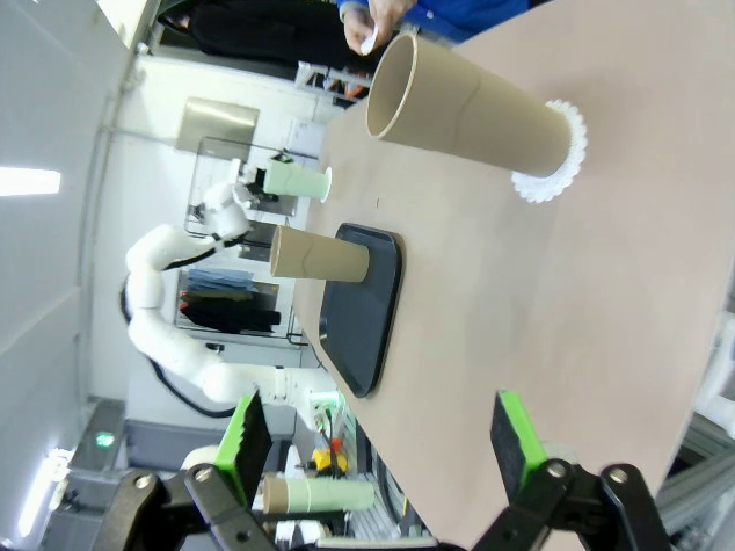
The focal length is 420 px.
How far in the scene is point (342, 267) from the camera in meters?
0.695

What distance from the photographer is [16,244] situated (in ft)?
6.915

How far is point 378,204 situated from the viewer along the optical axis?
719 mm

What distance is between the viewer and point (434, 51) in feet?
0.837

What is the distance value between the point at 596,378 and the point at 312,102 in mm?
4583

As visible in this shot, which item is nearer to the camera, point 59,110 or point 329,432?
point 329,432

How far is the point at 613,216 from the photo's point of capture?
0.879 feet

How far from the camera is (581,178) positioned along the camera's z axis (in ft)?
0.991

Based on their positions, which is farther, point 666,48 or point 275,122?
point 275,122

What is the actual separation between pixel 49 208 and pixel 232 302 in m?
2.166

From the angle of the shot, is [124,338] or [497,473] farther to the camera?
[124,338]

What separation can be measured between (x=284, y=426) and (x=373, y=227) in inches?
175.61

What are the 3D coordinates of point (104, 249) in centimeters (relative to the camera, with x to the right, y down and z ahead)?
(-271.6, -27.8, 376.5)

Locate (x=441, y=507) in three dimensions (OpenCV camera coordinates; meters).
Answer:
(0.080, 0.254, 0.408)

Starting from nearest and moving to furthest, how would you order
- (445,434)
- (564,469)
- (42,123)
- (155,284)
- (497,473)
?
(564,469)
(497,473)
(445,434)
(155,284)
(42,123)

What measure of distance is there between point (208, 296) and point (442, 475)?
13.654 feet

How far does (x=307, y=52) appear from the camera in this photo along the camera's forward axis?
7.274 feet

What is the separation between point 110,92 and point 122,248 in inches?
62.84

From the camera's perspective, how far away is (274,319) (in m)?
4.469

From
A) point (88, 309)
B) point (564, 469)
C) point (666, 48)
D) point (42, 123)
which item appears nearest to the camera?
point (564, 469)

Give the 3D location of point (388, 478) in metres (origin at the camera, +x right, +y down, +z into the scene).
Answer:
(0.045, 0.434, 0.829)

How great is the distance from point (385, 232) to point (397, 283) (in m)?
0.089

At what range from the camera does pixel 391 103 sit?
1.074ft
